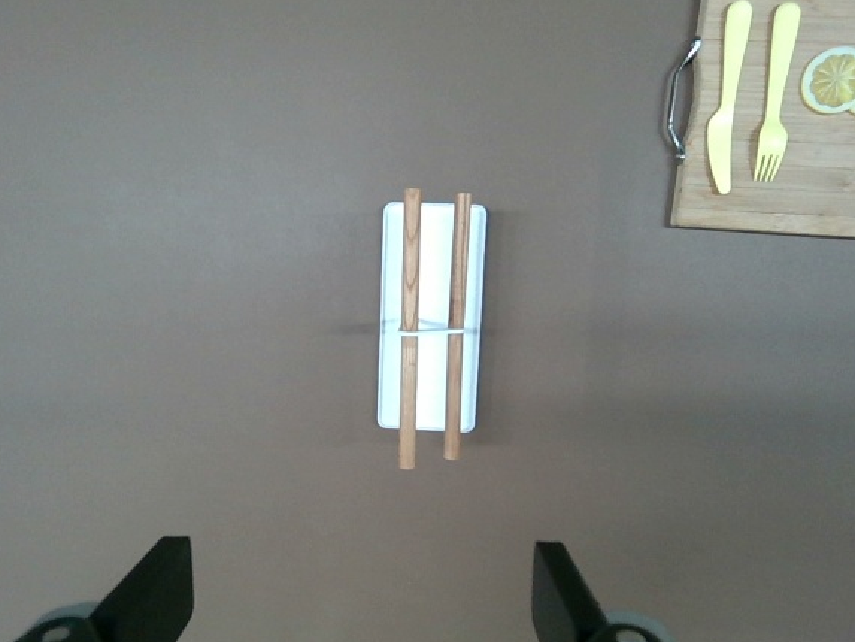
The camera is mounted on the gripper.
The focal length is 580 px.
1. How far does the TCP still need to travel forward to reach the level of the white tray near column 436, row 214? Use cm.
Approximately 37.8 centimetres.
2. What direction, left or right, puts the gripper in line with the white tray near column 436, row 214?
Right.
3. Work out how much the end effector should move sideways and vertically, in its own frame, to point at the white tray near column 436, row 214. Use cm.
Right: 4.3 centimetres / up: 15.8 centimetres.
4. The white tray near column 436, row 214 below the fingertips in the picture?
No.
